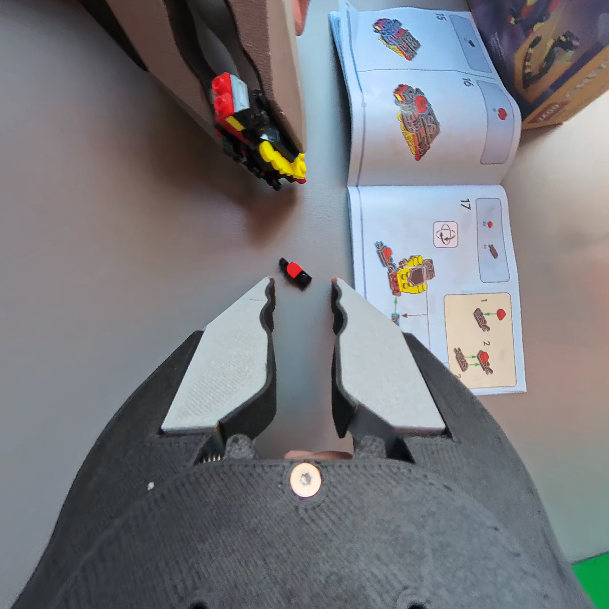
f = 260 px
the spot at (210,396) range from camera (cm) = 7
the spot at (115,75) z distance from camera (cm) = 16
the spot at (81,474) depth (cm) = 5
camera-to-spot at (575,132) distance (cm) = 18
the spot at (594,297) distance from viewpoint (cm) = 17
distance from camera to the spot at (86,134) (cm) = 16
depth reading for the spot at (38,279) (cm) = 15
